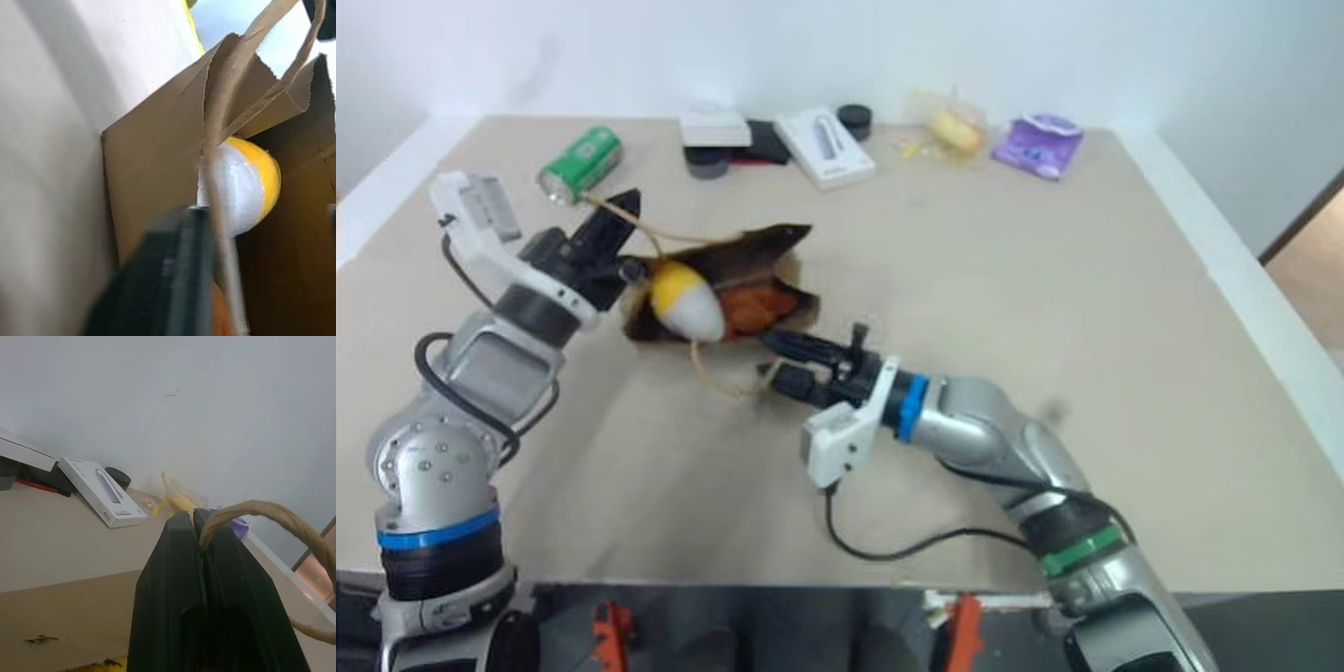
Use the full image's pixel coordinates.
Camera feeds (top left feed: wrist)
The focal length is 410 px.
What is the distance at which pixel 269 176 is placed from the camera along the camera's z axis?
0.566 feet

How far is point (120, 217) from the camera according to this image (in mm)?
151

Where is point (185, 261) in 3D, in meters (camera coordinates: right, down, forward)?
(0.003, 0.016, 0.069)

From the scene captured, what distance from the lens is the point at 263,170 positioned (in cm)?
17.0

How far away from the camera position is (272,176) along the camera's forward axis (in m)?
0.175

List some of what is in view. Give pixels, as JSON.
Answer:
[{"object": "egg toy", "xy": [241, 183]}]

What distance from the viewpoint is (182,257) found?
7.0 cm

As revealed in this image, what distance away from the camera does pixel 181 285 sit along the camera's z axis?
0.064 m

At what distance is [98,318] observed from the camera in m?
0.064

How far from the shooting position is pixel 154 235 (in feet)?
0.254

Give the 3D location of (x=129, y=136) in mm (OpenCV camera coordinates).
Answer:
(-13, -11, 150)
